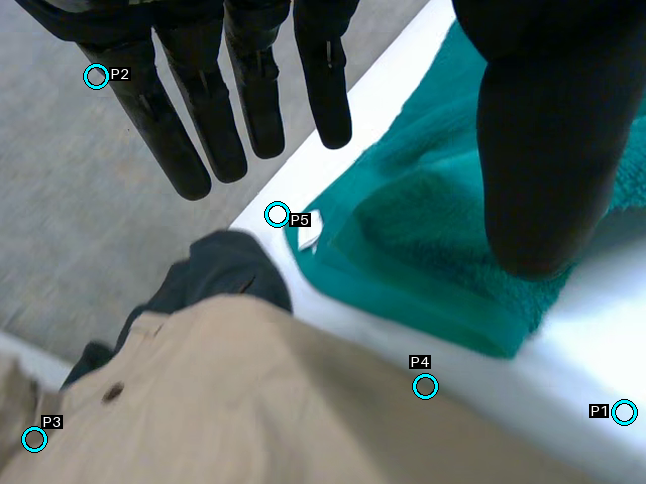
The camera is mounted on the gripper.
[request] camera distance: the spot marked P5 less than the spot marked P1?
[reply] nope
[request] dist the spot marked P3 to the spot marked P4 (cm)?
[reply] 30.4
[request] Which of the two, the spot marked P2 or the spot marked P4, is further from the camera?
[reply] spot marked P2
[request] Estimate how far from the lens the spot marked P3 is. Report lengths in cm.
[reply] 30.1
